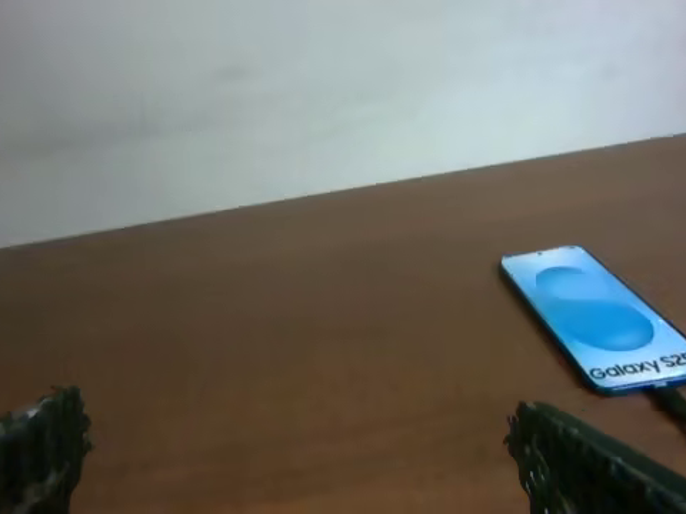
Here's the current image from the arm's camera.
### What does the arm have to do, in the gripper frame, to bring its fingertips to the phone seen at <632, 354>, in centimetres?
Go 21.1 cm to the right, 11.6 cm down and 17.0 cm forward.

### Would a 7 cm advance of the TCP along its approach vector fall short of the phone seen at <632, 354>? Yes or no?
yes

